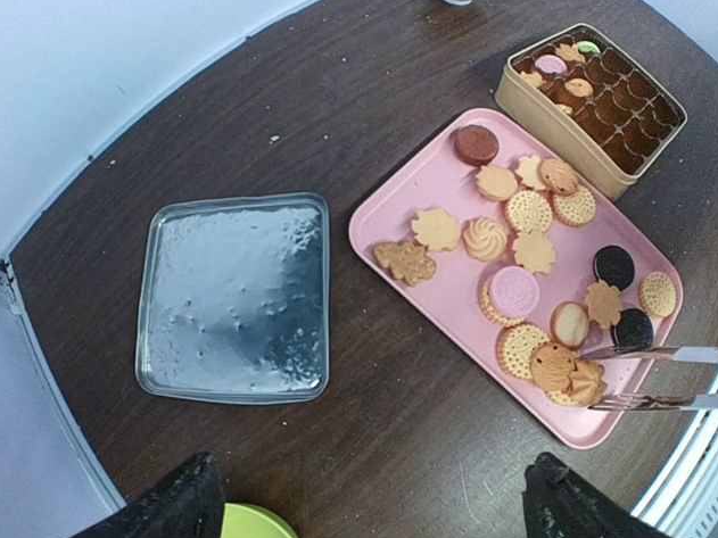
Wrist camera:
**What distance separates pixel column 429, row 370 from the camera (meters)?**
0.307

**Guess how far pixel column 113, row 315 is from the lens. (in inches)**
13.2

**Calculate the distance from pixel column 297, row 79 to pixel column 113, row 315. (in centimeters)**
33.3

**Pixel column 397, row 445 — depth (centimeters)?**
29.0

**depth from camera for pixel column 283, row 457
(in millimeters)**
290

